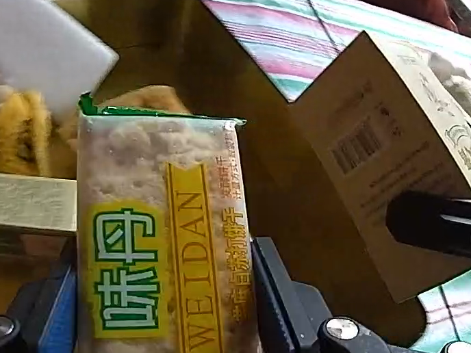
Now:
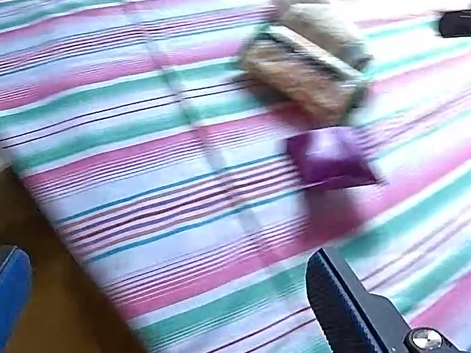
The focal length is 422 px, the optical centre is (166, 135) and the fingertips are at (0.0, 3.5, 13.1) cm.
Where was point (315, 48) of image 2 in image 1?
[469, 116]
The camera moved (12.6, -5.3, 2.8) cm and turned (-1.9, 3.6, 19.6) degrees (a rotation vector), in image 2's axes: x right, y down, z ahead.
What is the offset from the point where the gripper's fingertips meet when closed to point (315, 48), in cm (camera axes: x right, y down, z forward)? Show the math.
Match in image 1: (469, 116)
Lens distortion: too large to triangulate
Estimated depth ≈ 31.6 cm
Right of the camera ≈ 11.9 cm
Down from the camera ≈ -7.0 cm
From the fingertips = (right, down, depth) - fingertips = (11.9, -7.0, 31.6) - (0.0, 3.5, 13.1) = (11.9, -10.5, 18.5) cm
Between the fingers? no
